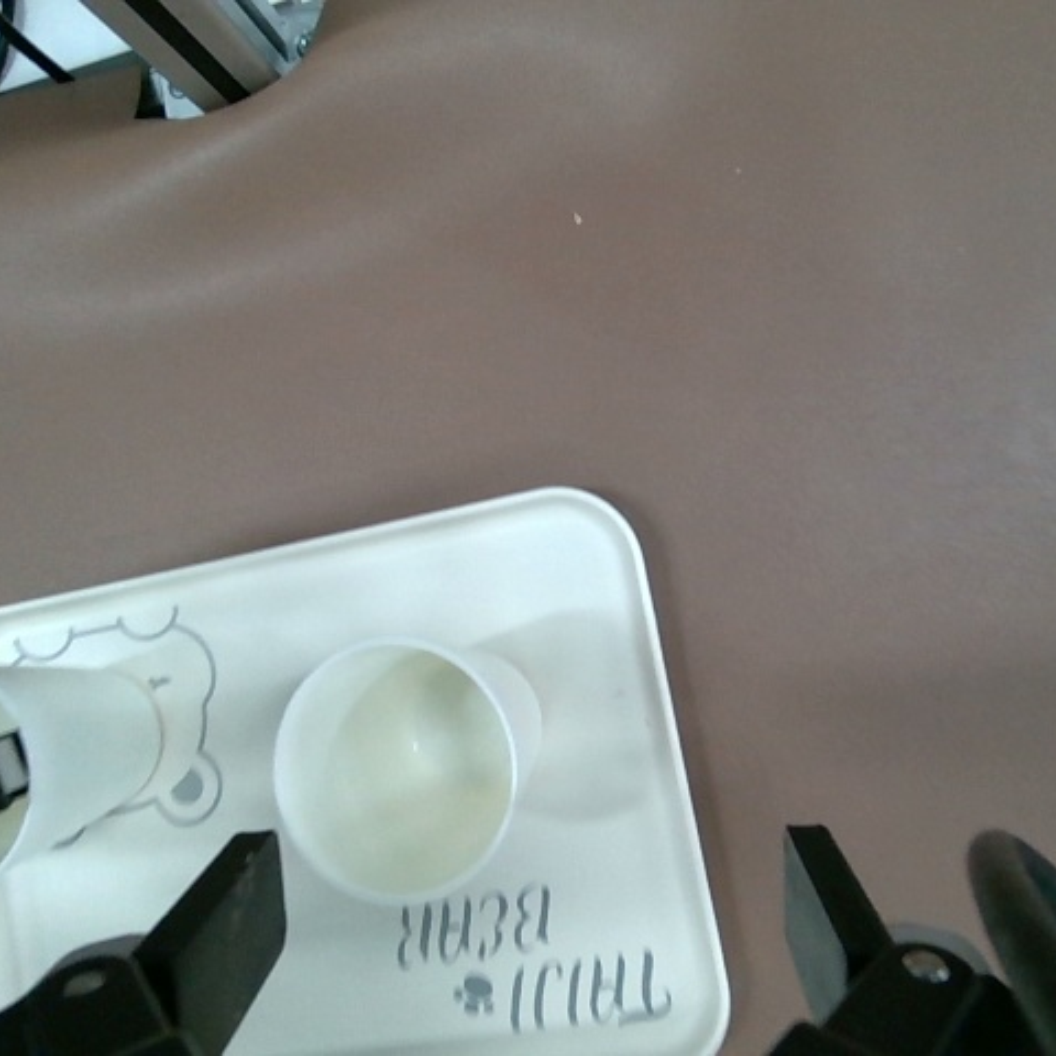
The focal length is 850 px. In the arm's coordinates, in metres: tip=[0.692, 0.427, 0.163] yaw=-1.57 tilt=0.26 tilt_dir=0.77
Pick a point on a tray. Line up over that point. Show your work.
Tray: at (579, 947)
Where the gripper would land: (632, 721)
Gap right in the picture ≈ -0.020 m
Gap up in the picture ≈ -0.083 m
Picture right, in the arm's axes = (cos(yaw), sin(yaw)) = (cos(-1.57), sin(-1.57)) = (0.001, -1.000)
Picture up, in the arm's axes = (-sin(yaw), cos(yaw)) = (1.000, 0.001)
Move = gap right × picture right + gap up × picture up = -0.020 × (0.001, -1.000) + (-0.083) × (1.000, 0.001) = (-0.083, 0.020) m
Target = tip + move = (0.692, 0.427) + (-0.083, 0.020) = (0.609, 0.447) m
Length of the move = √((-0.083)² + 0.020²) = 0.085 m
Already lined up (within 0.02 m)? 0.085 ≥ 0.02, so no
